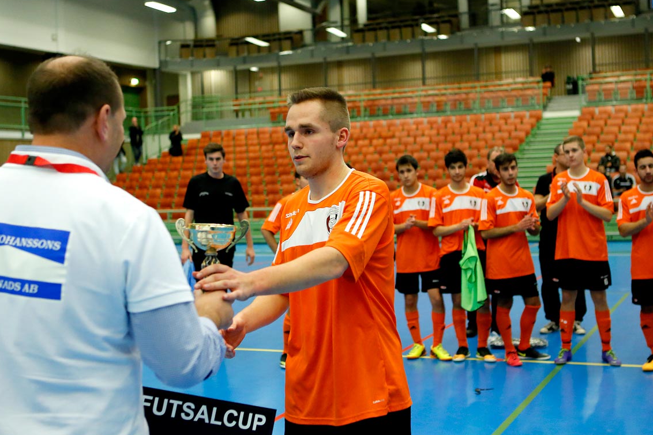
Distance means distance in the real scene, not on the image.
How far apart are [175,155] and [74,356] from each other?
23.3m

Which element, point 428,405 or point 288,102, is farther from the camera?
point 428,405

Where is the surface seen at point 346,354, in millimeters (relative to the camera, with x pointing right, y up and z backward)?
(69, -464, -2391)

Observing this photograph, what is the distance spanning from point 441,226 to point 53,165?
5.68 metres

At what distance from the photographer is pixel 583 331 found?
7.82 meters

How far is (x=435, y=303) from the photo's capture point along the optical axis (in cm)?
705

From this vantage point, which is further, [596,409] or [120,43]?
[120,43]

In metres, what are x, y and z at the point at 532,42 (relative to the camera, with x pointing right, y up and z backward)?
(7.89, 6.70, -26.65)

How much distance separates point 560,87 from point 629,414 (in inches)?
995

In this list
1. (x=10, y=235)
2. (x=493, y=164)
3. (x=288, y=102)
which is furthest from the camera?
(x=493, y=164)

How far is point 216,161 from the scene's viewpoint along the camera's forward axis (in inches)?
298

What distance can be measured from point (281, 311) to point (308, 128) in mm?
659

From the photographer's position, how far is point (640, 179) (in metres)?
6.28

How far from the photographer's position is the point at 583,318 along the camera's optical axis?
8.64 m

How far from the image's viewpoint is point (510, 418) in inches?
201

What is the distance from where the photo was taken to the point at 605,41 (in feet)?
89.8

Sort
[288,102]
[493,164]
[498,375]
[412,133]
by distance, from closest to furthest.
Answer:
[288,102] → [498,375] → [493,164] → [412,133]

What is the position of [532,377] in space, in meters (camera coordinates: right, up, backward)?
(1.80, -1.39, -6.16)

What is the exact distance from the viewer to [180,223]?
8.17 feet

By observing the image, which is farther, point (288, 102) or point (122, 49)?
point (122, 49)

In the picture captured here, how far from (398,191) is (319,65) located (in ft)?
81.7

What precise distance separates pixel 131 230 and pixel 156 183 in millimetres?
21768

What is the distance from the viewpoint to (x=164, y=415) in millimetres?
1960
